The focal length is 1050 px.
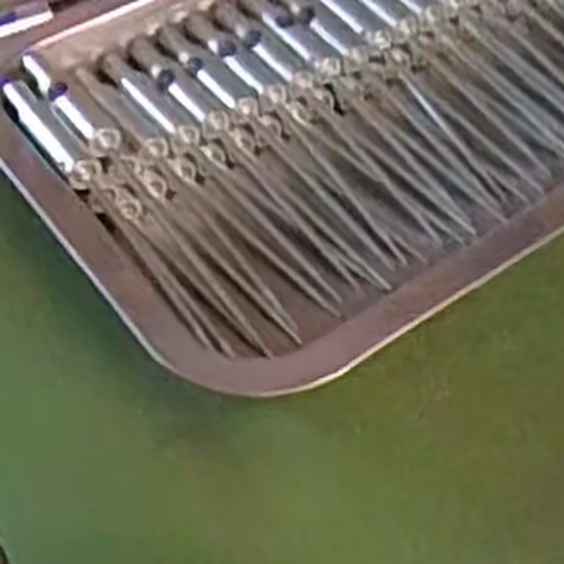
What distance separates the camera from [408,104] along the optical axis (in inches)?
16.08

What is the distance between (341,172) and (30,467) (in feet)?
0.498

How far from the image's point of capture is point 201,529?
1.005 ft

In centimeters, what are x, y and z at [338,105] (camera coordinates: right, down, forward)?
(2.2, -6.7, 40.6)

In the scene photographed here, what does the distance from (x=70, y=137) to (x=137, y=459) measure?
11.3cm

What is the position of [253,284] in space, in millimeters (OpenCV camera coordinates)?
(-9, 1, 361)

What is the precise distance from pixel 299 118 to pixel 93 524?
6.71 inches

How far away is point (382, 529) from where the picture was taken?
11.94 inches

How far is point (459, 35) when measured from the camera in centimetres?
42.6

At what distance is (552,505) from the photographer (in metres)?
0.307

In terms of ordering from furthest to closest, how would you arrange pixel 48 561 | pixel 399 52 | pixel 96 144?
pixel 399 52 → pixel 96 144 → pixel 48 561

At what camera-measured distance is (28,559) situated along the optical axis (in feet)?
1.002

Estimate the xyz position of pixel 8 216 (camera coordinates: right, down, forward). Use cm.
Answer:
(-9.6, -2.3, 38.5)

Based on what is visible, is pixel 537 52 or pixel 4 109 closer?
pixel 4 109

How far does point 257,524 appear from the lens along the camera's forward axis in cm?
30.7

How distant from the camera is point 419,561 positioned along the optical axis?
0.298 m

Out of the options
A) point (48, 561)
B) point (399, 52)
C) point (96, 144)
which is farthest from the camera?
point (399, 52)

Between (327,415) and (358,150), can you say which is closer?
(327,415)

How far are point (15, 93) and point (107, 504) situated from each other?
5.68 inches

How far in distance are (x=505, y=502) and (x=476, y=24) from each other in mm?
211

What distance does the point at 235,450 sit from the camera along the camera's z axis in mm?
320

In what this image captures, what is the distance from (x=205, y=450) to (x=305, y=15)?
181mm

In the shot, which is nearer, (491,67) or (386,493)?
(386,493)
